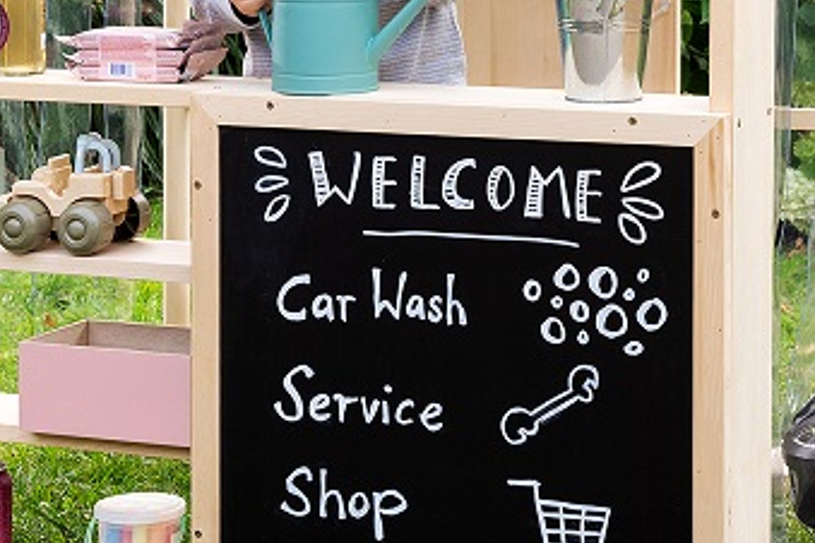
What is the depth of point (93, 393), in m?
3.61
